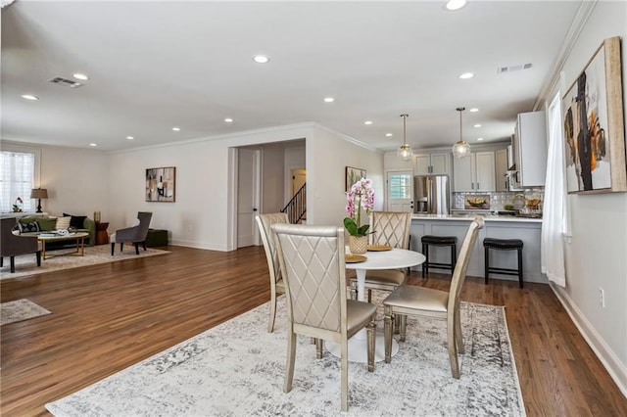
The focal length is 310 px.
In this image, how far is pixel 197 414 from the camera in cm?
165

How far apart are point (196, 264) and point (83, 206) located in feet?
18.3

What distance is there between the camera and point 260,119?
18.1 feet

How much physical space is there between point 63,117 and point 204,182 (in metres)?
2.74

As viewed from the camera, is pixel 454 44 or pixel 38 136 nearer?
pixel 454 44

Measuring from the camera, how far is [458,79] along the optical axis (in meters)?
3.69

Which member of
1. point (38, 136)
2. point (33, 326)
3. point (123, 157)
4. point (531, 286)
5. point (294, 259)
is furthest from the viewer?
point (123, 157)

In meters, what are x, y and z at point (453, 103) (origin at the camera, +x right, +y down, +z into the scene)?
(2.03, -1.53, 4.58)

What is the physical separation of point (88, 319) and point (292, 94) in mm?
3391

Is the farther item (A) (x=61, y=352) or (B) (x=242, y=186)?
(B) (x=242, y=186)

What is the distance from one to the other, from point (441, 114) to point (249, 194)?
4.73 m

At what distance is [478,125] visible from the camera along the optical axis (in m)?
6.00

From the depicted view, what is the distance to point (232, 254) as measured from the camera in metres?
6.52

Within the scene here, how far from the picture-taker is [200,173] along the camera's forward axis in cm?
730

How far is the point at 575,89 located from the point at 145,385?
3.77 m

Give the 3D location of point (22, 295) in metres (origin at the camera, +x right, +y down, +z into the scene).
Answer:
(-3.43, 1.02, 3.70)

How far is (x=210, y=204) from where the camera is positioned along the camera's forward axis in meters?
7.21

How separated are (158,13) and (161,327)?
8.43 feet

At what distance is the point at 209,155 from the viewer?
716 cm

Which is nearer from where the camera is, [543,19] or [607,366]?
[607,366]

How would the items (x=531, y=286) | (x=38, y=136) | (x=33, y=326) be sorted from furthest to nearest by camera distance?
(x=38, y=136)
(x=531, y=286)
(x=33, y=326)

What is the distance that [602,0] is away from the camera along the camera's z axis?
2104mm

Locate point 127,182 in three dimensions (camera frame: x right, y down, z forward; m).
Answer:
(-5.18, -0.72, 8.77)
